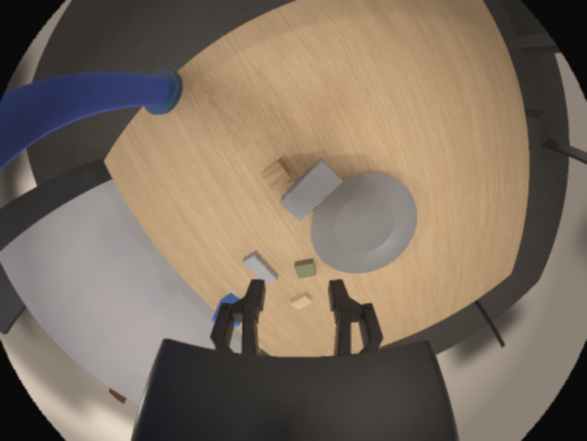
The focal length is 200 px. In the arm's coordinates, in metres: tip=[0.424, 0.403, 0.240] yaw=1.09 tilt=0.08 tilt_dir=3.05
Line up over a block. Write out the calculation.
Block: pixel (310, 190)
Spot straight below the gripper: (300, 195)
Error right in the image ≈ 0.013 m
Error up in the image ≈ 0.009 m
Image right, in the arm's axes = (cos(yaw), sin(yaw)) = (cos(1.09), sin(1.09)) = (0.462, 0.887)
Image up, in the arm's axes = (-sin(yaw), cos(yaw)) = (-0.887, 0.462)
Move = error right × image right + error up × image up = 0.013 × (0.462, 0.887) + 0.009 × (-0.887, 0.462) = (-0.002, 0.016) m
New position = tip + move = (0.424, 0.403) + (-0.002, 0.016) = (0.422, 0.419) m
Length of the move = √((-0.002)² + 0.016²) = 0.016 m
Lined up to begin with (within 0.02 m)? 0.016 < 0.02, so yes
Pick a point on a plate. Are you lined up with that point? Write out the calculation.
Plate: pixel (364, 223)
Spot straight below the gripper: (300, 195)
Error right in the image ≈ 0.120 m
Error up in the image ≈ -0.065 m
Image right, in the arm's axes = (cos(yaw), sin(yaw)) = (cos(1.09), sin(1.09)) = (0.462, 0.887)
Image up, in the arm's axes = (-sin(yaw), cos(yaw)) = (-0.887, 0.462)
Move = error right × image right + error up × image up = 0.120 × (0.462, 0.887) + (-0.065) × (-0.887, 0.462) = (0.113, 0.076) m
New position = tip + move = (0.424, 0.403) + (0.113, 0.076) = (0.537, 0.479) m
Length of the move = √(0.113² + 0.076²) = 0.136 m
Lined up (within 0.02 m)? 0.136 ≥ 0.02, so no
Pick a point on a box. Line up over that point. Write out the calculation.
Box: pixel (260, 268)
Spot straight below the gripper: (300, 195)
Error right in the image ≈ -0.082 m
Error up in the image ≈ -0.165 m
Image right, in the arm's axes = (cos(yaw), sin(yaw)) = (cos(1.09), sin(1.09)) = (0.462, 0.887)
Image up, in the arm's axes = (-sin(yaw), cos(yaw)) = (-0.887, 0.462)
Move = error right × image right + error up × image up = -0.082 × (0.462, 0.887) + (-0.165) × (-0.887, 0.462) = (0.108, -0.149) m
New position = tip + move = (0.424, 0.403) + (0.108, -0.149) = (0.532, 0.254) m
Length of the move = √(0.108² + (-0.149)²) = 0.184 m
Lined up to begin with (within 0.02 m)? 0.184 ≥ 0.02, so no
